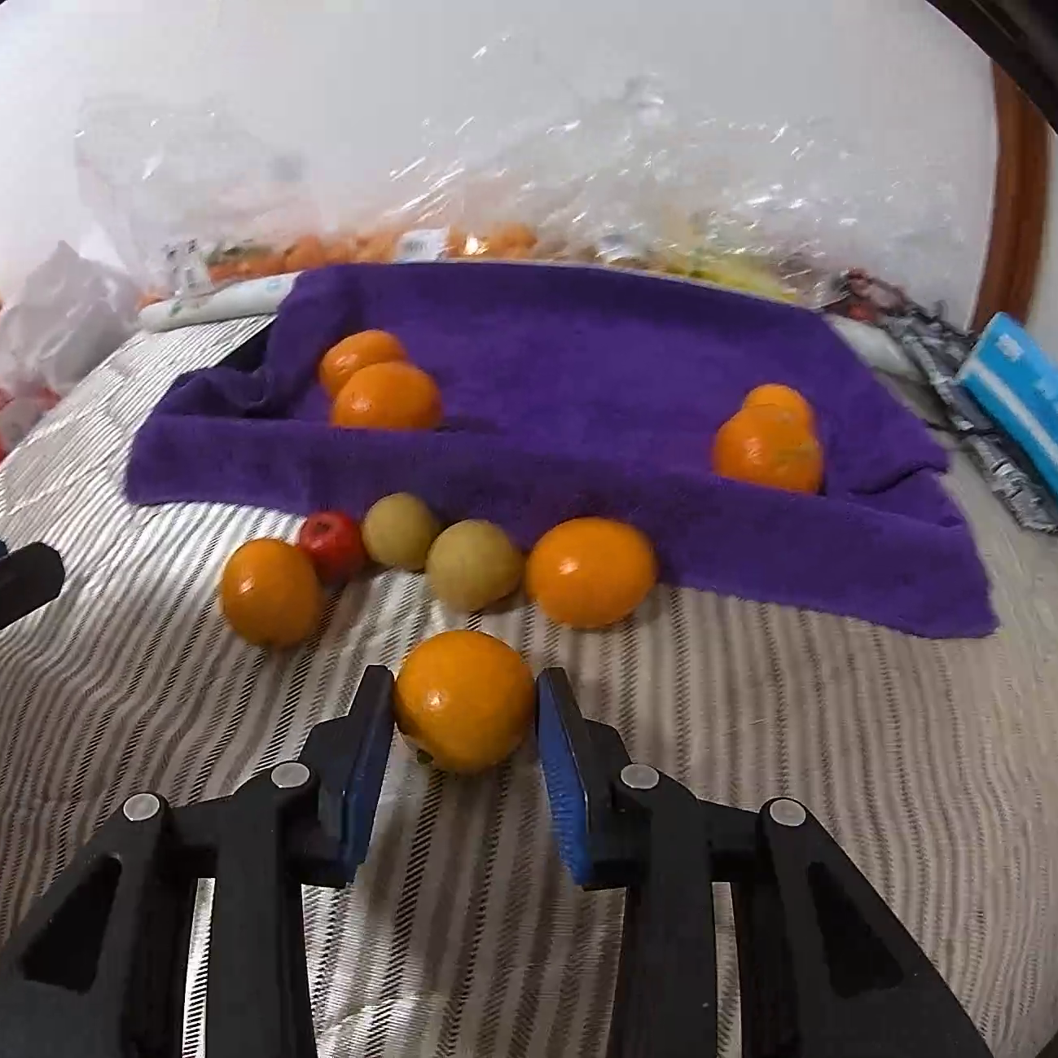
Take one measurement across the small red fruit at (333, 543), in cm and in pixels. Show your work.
Actual size ≈ 2.4 cm
Edges: (313, 514), (354, 574)
Apparent size = √((354 − 313)² + (574 − 514)²) = 73 px
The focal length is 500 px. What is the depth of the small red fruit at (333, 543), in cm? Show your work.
Distance = focal length × actual size ÷ apparent size = 500 × 2.4 ÷ 73 = 16.4 cm
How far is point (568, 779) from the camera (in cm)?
8.1
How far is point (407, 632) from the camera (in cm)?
15.0
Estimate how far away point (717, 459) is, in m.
0.164
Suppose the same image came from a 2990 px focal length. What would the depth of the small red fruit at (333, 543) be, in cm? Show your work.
Distance = focal length × actual size ÷ apparent size = 2990 × 2.4 ÷ 73 = 98.3 cm
